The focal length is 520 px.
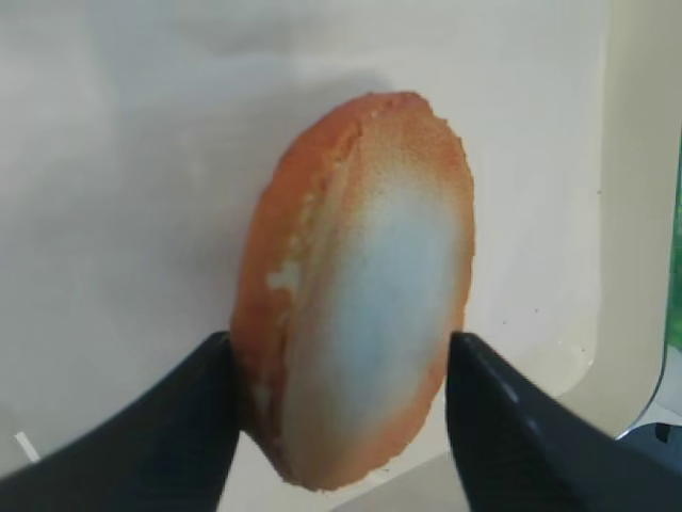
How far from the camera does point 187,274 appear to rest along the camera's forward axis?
143mm

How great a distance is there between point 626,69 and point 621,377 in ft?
0.416

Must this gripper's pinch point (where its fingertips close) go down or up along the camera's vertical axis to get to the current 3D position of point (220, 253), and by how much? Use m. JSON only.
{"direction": "up", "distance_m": 0.022}

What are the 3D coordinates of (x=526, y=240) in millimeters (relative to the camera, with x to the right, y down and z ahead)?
(68, 3, 193)

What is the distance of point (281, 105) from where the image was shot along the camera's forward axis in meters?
0.138

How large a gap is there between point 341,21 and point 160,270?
8.1cm

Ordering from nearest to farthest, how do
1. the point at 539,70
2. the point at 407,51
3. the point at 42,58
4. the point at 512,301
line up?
the point at 42,58, the point at 407,51, the point at 539,70, the point at 512,301

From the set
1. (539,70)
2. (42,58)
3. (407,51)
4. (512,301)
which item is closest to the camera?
(42,58)

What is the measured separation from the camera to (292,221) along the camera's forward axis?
10.0cm

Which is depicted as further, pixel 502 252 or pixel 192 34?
pixel 502 252

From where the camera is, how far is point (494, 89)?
0.165m

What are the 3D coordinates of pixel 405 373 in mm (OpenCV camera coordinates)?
(15, 34, 125)

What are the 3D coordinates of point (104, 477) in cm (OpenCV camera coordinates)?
(-2.9, 3.0, 6.5)

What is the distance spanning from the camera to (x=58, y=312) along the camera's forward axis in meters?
0.133

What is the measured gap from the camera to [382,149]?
0.357 feet

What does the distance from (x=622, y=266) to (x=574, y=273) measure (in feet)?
0.066

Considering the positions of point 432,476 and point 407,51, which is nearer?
point 407,51

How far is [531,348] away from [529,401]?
0.446 ft

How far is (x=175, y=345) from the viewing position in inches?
5.80

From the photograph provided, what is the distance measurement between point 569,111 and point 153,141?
136 mm

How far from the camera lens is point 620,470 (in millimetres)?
66

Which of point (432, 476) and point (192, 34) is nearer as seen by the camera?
point (192, 34)

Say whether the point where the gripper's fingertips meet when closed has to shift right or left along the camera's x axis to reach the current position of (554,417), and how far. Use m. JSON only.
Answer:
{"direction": "right", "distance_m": 0.032}

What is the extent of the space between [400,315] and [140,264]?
6.9 cm

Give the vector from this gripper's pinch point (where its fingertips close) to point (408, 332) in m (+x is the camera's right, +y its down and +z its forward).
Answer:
(0.015, -0.004, 0.002)

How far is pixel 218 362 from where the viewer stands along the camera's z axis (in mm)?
100

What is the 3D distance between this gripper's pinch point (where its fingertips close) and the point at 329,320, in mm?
20
